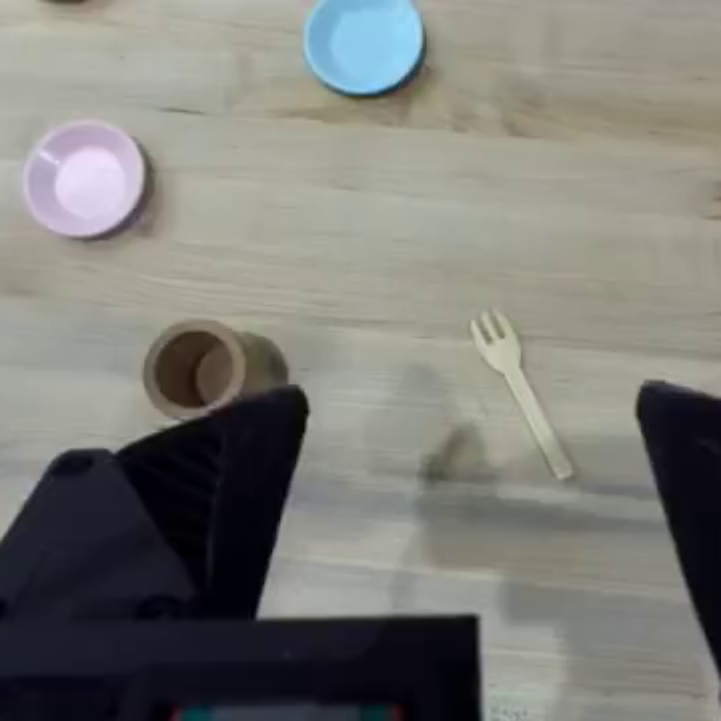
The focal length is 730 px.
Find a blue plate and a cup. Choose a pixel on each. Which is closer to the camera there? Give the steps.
Blue plate: pixel (365, 43), depth ≈ 48.7 cm
Cup: pixel (197, 369), depth ≈ 43.3 cm
Depths: 43.3 < 48.7
Closer to the camera: cup
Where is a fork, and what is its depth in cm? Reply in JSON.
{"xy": [521, 393], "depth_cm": 44.9}
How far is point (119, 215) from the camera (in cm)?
46.8
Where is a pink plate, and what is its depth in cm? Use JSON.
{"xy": [85, 179], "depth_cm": 47.9}
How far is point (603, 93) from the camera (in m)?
0.481
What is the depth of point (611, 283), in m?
0.462
